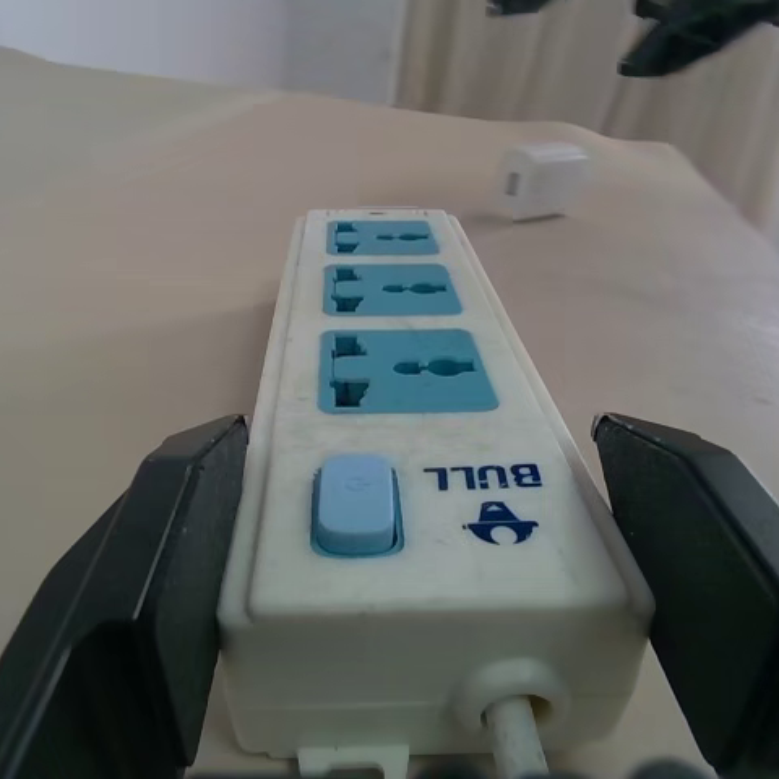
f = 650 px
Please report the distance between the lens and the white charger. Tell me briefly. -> The estimated depth of the white charger from the camera is 33.7 cm.
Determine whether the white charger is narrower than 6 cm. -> Yes.
